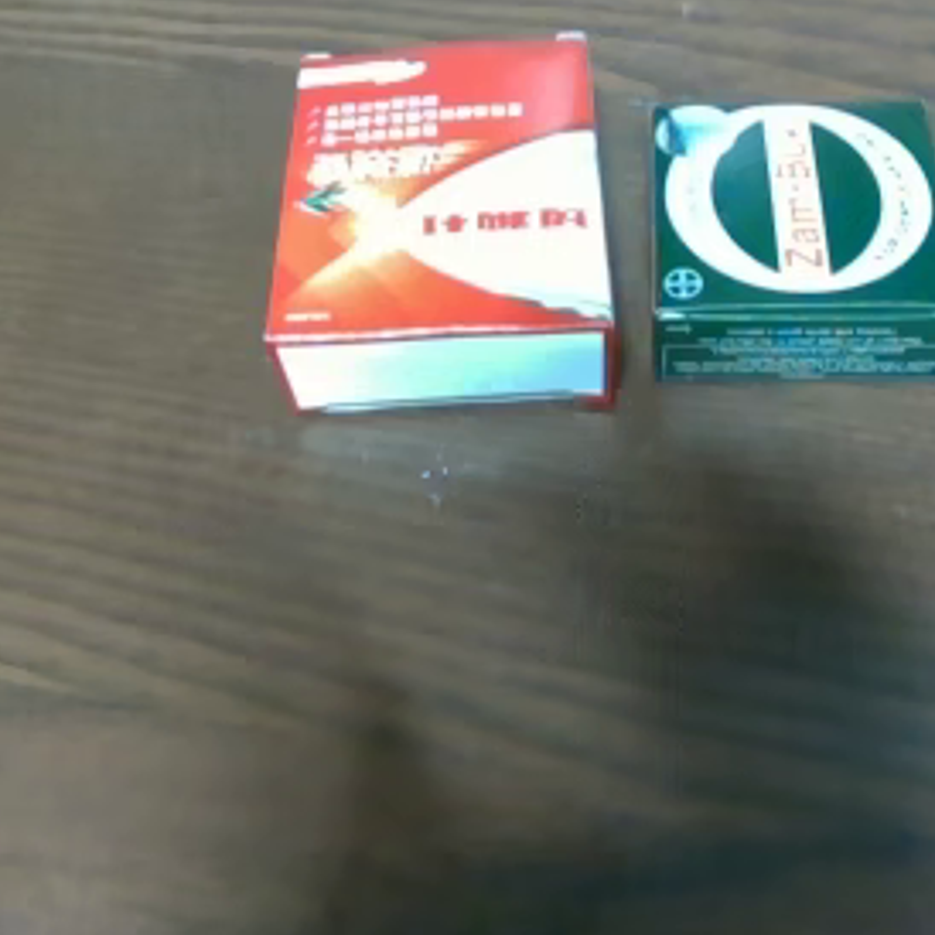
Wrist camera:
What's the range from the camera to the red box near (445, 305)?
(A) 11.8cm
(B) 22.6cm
B
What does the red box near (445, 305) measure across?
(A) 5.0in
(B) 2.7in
B
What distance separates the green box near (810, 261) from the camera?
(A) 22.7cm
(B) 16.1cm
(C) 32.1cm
A
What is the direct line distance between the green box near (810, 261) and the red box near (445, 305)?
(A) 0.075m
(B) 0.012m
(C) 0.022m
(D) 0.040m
A
